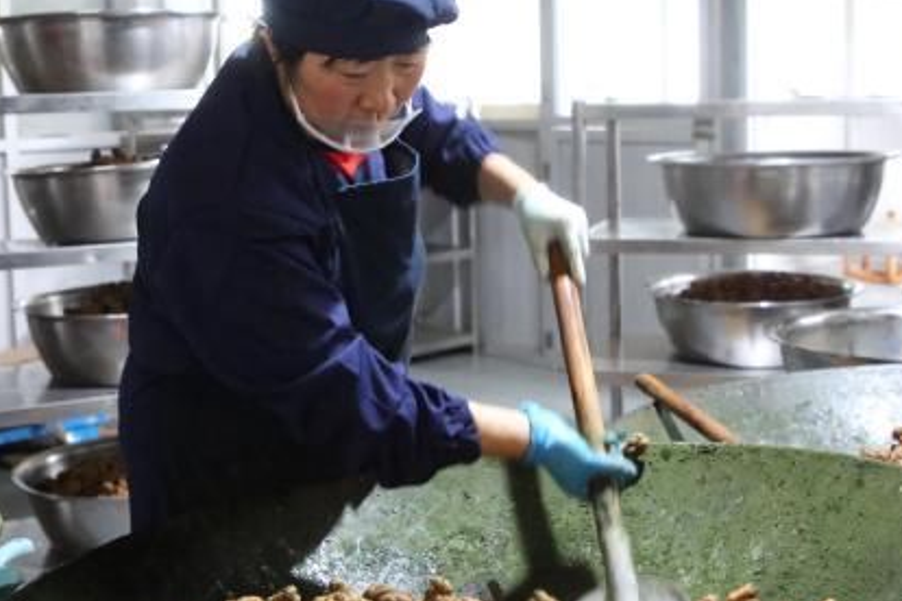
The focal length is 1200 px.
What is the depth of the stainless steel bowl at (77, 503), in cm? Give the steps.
Endpoints: (12, 480), (120, 451)
Real size ≈ 26.4 cm
Apparent size = √((120 − 12)² + (480 − 451)²) = 112 px
Depth = focal length × real size / apparent size = 1200 × 26.4 / 112 = 282.9 cm
